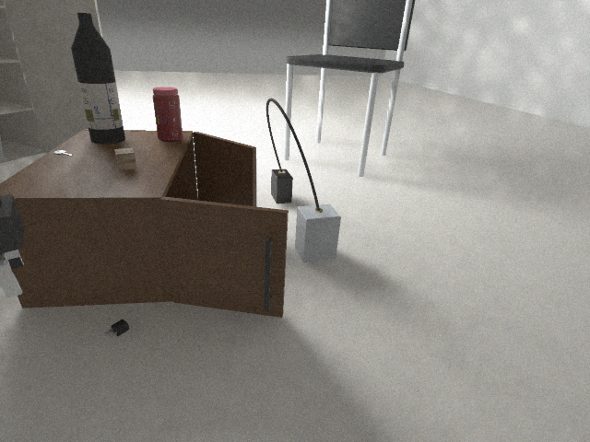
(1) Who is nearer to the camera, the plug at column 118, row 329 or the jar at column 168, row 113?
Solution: The plug.
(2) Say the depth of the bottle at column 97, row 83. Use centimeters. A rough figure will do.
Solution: 91 cm.
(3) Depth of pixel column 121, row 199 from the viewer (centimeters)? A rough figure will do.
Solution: 69 cm.
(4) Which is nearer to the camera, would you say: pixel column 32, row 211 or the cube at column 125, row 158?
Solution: Pixel column 32, row 211.
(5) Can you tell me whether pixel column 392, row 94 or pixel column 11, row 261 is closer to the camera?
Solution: Pixel column 11, row 261.
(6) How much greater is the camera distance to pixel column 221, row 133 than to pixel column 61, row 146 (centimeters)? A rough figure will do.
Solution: 118 cm.
